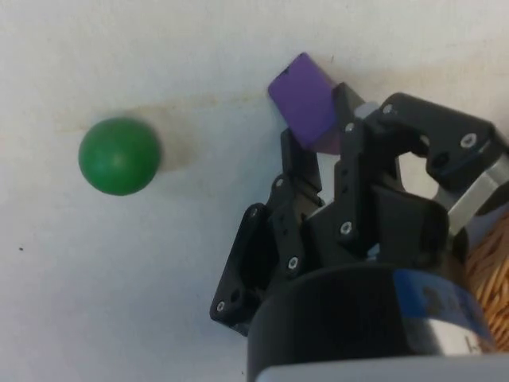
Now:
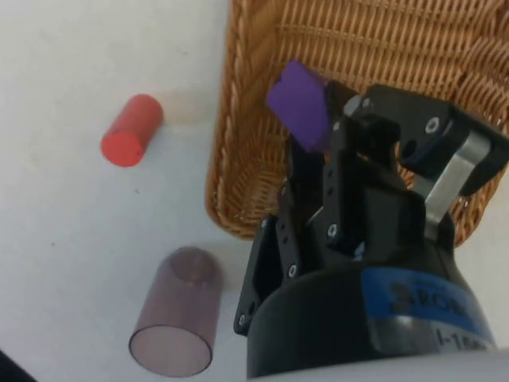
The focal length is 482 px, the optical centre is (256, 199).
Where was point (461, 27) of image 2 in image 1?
out of view
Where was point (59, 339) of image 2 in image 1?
out of view
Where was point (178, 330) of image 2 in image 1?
out of view
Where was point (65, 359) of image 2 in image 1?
out of view
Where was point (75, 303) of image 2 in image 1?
out of view
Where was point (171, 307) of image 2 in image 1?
out of view
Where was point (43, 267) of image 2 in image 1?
out of view
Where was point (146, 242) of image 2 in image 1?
out of view
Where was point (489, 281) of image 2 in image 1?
out of view
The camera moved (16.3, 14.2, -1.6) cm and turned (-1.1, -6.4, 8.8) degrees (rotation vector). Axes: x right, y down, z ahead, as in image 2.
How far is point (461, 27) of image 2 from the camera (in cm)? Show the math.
Match in image 1: out of view, so can't triangulate
Depth ≈ 31.5 cm
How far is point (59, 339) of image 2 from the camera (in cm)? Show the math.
Match in image 1: out of view, so can't triangulate
Depth ≈ 56.5 cm
